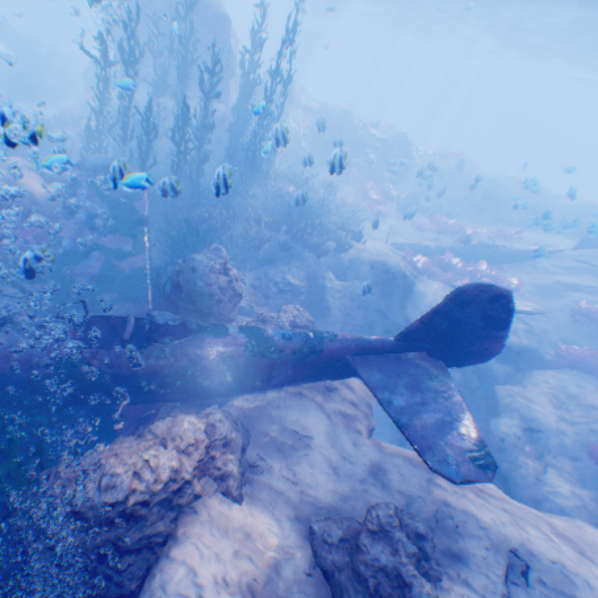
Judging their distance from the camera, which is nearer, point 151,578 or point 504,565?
point 151,578

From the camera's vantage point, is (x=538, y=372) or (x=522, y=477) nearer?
(x=522, y=477)

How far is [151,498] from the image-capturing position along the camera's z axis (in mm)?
4800

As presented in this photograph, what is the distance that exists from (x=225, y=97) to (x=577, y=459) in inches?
898

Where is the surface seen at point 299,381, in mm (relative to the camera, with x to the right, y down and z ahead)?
(-31, 1474, 7301)

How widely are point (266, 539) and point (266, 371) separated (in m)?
2.56

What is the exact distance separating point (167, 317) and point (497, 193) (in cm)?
2990

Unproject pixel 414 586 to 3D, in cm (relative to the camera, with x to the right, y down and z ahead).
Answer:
(124, 315, 452)

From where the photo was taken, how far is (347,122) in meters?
29.8

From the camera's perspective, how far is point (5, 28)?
96.4ft

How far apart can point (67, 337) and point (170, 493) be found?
3.01 meters

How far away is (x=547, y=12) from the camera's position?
3073cm

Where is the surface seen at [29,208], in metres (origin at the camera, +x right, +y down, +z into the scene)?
(-7.09, -2.35, 10.57)

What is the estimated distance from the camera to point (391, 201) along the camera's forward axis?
2686 centimetres

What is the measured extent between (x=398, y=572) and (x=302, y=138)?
26610 mm

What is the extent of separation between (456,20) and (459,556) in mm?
45789

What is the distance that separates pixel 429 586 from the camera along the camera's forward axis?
15.0ft

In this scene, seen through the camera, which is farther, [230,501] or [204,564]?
[230,501]

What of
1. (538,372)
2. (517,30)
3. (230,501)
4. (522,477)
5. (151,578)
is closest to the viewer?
(151,578)

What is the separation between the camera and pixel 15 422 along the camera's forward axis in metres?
6.22

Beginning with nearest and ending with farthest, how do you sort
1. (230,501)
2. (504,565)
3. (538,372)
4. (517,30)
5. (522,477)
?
(230,501) < (504,565) < (522,477) < (538,372) < (517,30)

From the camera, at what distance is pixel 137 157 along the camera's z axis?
65.3 ft

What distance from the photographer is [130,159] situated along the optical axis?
14.3 meters
